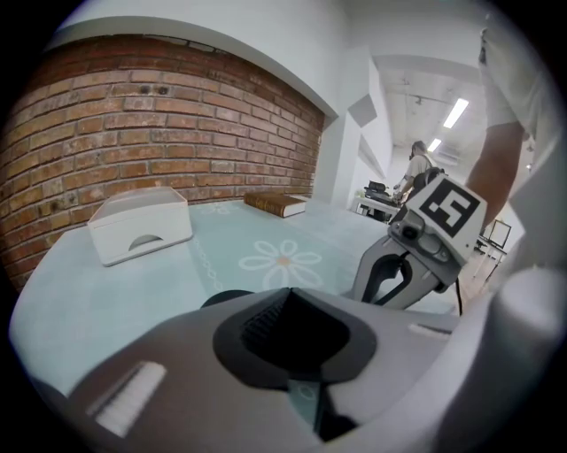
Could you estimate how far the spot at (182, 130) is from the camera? 365 mm.
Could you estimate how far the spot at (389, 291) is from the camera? 190 mm.
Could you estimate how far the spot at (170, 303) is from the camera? 121 mm.
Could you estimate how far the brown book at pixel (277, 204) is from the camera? 451 mm.
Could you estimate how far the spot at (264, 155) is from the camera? 671 mm.
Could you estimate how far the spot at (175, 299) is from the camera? 129 mm.
